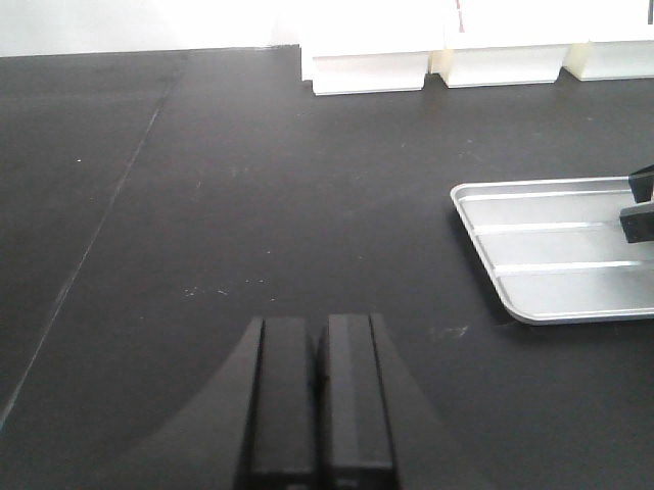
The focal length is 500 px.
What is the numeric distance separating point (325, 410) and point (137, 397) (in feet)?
0.68

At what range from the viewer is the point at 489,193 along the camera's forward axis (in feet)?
1.31

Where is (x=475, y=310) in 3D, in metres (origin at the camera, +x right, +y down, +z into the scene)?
(0.095, 0.052, 0.302)

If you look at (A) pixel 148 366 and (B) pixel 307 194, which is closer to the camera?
(A) pixel 148 366

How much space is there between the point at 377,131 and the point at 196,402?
0.45 m

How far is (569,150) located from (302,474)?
0.46m

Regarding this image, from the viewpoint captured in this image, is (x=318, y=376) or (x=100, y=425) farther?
(x=100, y=425)

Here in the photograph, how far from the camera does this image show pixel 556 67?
0.57 meters

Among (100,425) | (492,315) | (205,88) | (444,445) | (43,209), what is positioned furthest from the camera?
(205,88)

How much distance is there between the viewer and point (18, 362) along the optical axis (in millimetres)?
279

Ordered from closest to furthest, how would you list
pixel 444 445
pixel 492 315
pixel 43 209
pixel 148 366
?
pixel 444 445, pixel 148 366, pixel 492 315, pixel 43 209

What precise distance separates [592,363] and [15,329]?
0.33 m

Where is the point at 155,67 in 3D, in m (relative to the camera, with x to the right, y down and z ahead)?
(-0.217, -0.211, 0.682)

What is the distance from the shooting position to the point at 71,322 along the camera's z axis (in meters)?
0.30

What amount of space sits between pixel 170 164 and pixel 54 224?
0.11m

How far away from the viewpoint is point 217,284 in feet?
1.07

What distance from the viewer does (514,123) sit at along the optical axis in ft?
1.66

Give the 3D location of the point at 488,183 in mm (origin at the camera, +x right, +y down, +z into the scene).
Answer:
(136, -32, 399)

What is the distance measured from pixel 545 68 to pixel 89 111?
0.52 metres

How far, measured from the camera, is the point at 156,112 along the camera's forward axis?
0.56 m

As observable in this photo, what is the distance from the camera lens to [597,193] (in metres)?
0.40

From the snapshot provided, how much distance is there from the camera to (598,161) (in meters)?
0.44

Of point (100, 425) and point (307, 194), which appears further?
point (307, 194)
